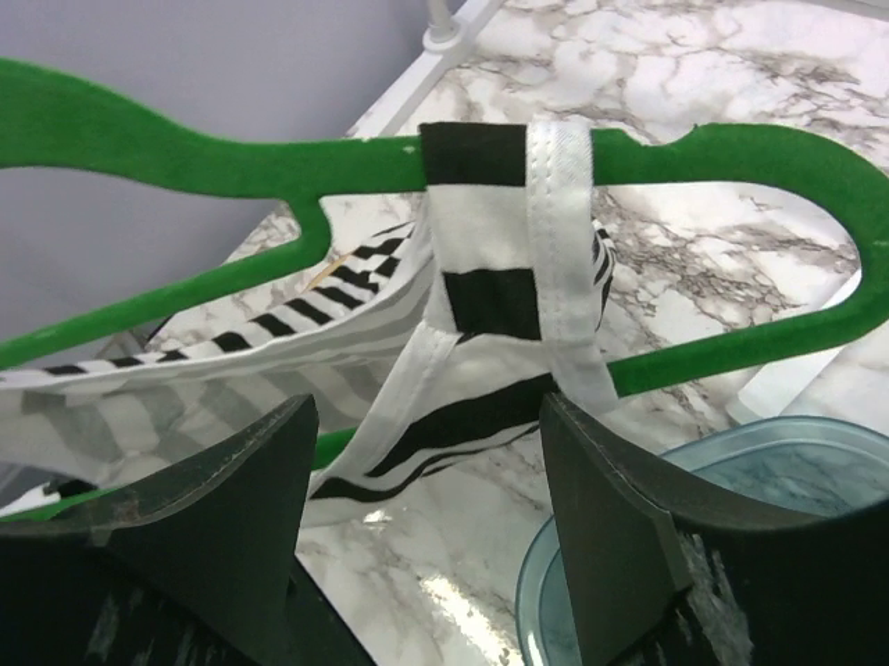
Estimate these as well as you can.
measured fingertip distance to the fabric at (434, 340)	20 millimetres.
